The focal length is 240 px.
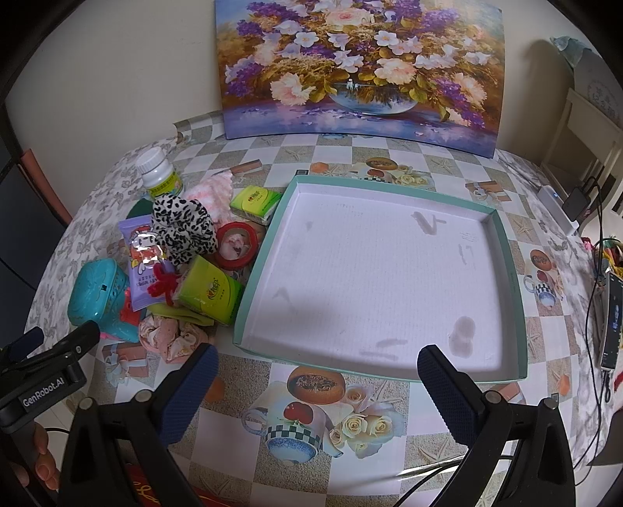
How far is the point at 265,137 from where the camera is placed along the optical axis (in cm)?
43.4

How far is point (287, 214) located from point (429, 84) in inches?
15.08

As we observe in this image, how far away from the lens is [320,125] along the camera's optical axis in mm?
411

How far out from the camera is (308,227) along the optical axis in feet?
0.965

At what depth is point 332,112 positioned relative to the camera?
389 mm

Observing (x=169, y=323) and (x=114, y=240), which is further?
(x=114, y=240)

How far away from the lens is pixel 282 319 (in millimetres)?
236

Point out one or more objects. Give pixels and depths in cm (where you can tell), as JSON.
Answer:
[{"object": "shallow teal-rimmed tray", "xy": [506, 250], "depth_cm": 23.4}, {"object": "hard teal box", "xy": [99, 300]}, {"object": "leopard-print scrunchie", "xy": [183, 230], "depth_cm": 18.8}, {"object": "phone", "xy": [611, 324]}, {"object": "red tape roll", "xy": [236, 246], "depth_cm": 28.3}, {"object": "white pill bottle", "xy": [158, 172], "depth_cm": 28.6}]

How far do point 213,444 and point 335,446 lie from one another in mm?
118

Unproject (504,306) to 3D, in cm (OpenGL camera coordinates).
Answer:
(22.7, -3.8, -22.0)

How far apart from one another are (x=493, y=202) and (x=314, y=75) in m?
0.397

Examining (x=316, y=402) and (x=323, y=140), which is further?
(x=323, y=140)

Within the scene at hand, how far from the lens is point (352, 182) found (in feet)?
0.981

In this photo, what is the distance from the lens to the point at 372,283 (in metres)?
0.250

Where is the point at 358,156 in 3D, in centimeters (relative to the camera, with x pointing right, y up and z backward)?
(7.4, 20.5, -37.3)

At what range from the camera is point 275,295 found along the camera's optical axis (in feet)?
0.820

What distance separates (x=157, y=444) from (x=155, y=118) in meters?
0.807

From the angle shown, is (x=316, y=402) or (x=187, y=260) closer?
(x=316, y=402)
